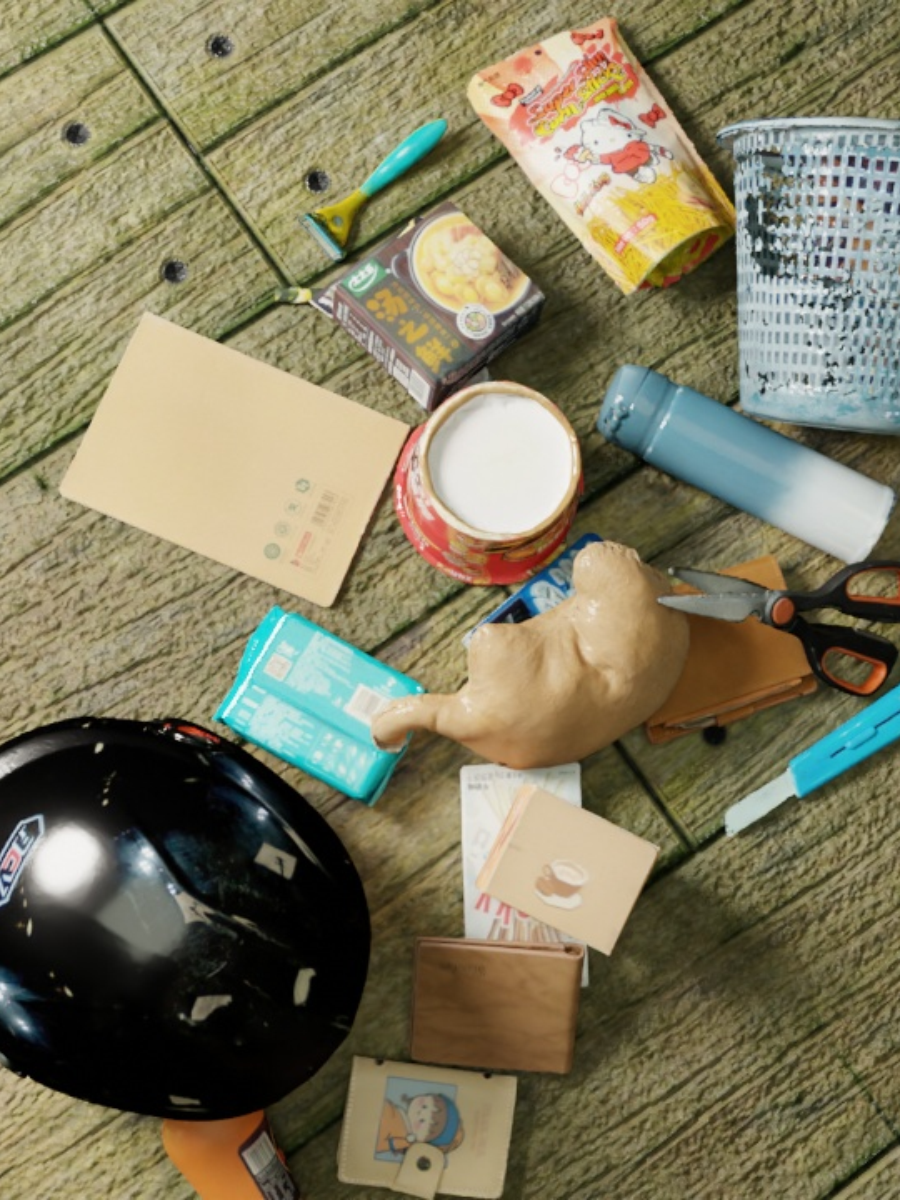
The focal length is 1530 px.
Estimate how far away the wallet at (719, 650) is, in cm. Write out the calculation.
Edge pixels: (644, 730), (813, 674)
Actual span across the view ≈ 12.8 cm
Span in the image = √((813 - 644)² + (730 - 674)²) = 178 px
Depth = focal length · actual span / span in the image = 1530 · 12.8 / 178 = 110.0 cm
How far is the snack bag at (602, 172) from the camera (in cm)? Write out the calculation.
Edge pixels: (526, 47), (677, 281)
Actual span across the view ≈ 20.6 cm
Span in the image = √((677 - 526)² + (281 - 47)²) = 278 px
Depth = focal length · actual span / span in the image = 1530 · 20.6 / 278 = 113.4 cm
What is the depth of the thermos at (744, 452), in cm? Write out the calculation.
Edge pixels: (605, 393), (882, 534)
Actual span across the view ≈ 22.4 cm
Span in the image = √((882 - 605)² + (534 - 393)²) = 311 px
Depth = focal length · actual span / span in the image = 1530 · 22.4 / 311 = 110.2 cm
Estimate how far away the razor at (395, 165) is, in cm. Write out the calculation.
Edge pixels: (308, 232), (447, 128)
Actual span across the view ≈ 12.7 cm
Span in the image = √((447 - 308)² + (232 - 128)²) = 174 px
Depth = focal length · actual span / span in the image = 1530 · 12.7 / 174 = 111.7 cm
